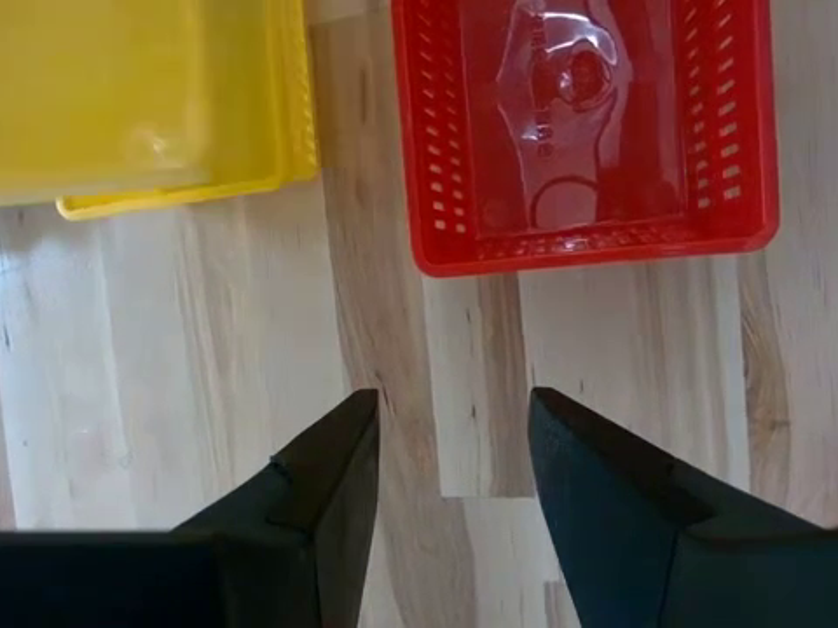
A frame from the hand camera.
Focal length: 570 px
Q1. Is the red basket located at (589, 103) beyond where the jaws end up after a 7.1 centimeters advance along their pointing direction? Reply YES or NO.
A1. YES

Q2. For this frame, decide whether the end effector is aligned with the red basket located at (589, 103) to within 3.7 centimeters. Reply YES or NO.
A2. NO

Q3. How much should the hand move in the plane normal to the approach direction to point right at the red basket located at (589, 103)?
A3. 6.6 centimeters to the right, 6.0 centimeters up

